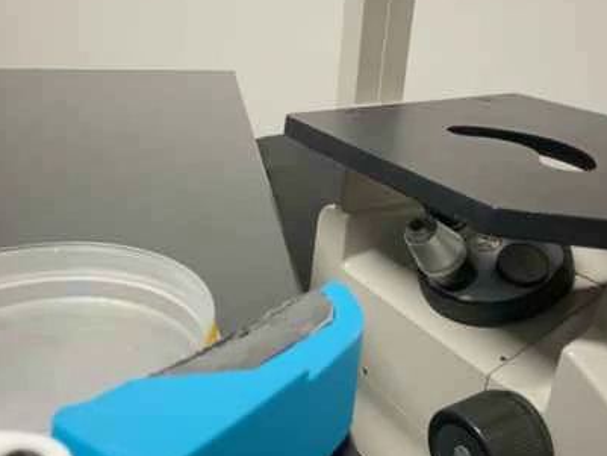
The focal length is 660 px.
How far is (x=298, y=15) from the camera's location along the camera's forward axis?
39.70 inches

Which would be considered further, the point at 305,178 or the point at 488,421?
the point at 305,178

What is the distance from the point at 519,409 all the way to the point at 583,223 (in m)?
0.09

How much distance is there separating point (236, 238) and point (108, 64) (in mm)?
821

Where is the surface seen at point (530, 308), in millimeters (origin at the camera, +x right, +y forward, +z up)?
(108, 326, -38)

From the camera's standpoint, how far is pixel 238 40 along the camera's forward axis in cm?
101.1

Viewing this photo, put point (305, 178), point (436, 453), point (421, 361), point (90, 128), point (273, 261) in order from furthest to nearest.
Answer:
point (305, 178)
point (90, 128)
point (421, 361)
point (436, 453)
point (273, 261)

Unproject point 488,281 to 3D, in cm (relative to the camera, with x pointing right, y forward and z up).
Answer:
(9.0, 33.2, -2.6)

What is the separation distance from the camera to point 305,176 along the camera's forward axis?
845 mm

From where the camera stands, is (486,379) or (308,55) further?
(308,55)

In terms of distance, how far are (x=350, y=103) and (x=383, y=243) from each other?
0.10 metres

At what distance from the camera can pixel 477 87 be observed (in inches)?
42.55

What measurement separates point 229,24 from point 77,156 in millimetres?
693

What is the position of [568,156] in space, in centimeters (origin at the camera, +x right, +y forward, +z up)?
(13.0, 33.7, 3.5)

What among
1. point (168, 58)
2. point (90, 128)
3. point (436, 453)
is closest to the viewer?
point (436, 453)

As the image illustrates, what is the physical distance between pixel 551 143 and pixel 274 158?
612mm

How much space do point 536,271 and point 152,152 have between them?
21.5 centimetres

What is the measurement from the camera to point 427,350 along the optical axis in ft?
1.12

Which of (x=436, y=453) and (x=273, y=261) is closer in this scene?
(x=273, y=261)

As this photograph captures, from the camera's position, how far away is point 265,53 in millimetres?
1024

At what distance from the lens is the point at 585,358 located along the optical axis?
0.27 metres

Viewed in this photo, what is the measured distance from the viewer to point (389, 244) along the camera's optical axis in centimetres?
40.8

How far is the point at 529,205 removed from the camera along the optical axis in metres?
0.25
